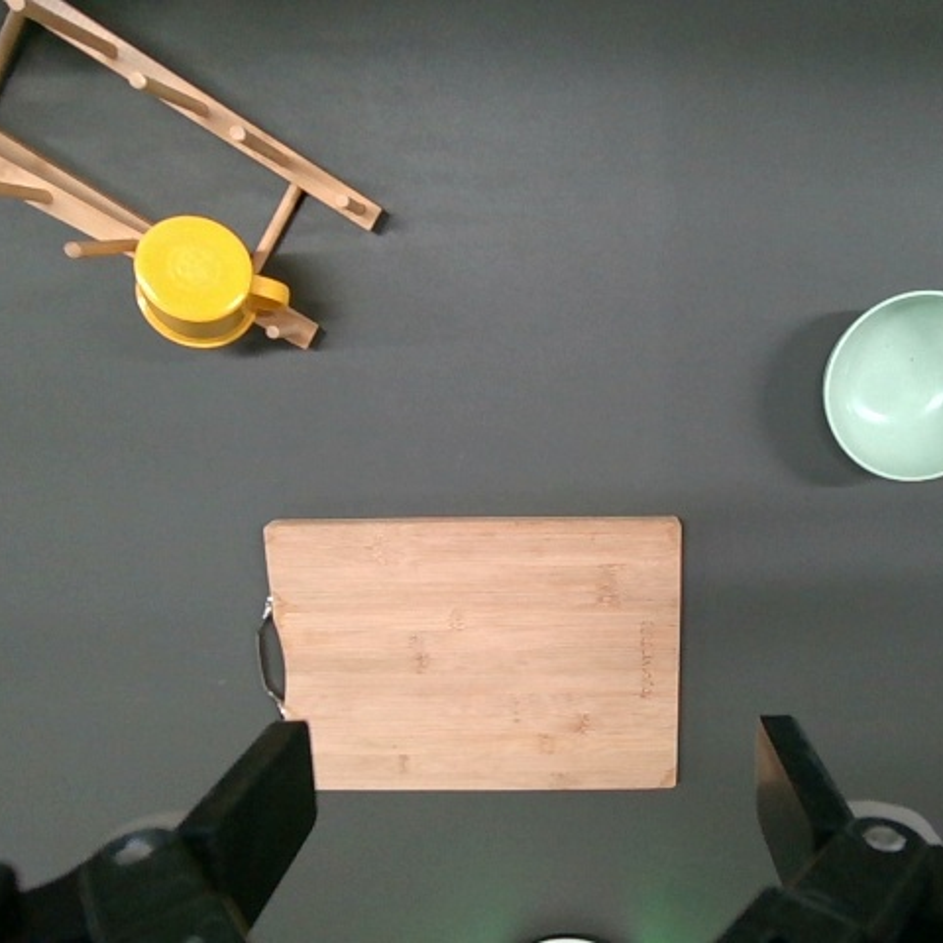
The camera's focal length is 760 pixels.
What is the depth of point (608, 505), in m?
0.610
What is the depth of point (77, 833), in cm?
67.7
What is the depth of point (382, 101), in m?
0.544
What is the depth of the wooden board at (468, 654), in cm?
62.7
